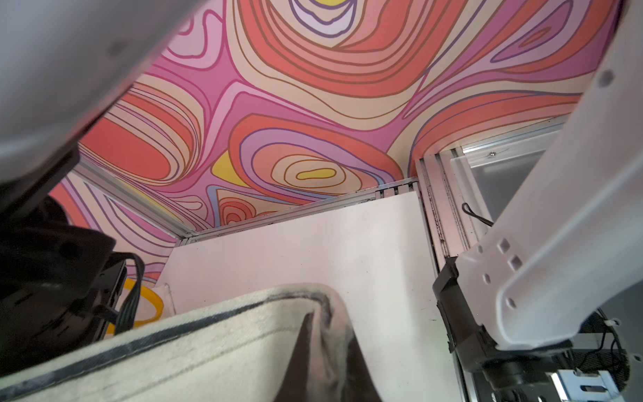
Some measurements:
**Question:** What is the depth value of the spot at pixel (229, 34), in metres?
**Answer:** 0.336 metres

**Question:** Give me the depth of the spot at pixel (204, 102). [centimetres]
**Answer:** 42.5 centimetres

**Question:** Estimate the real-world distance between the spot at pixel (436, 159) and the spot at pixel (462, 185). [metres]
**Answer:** 0.083 metres

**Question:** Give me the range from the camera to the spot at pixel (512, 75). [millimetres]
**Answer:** 353 millimetres

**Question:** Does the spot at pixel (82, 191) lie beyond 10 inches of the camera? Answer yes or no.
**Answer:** Yes

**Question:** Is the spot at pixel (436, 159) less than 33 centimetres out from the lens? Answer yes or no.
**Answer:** No

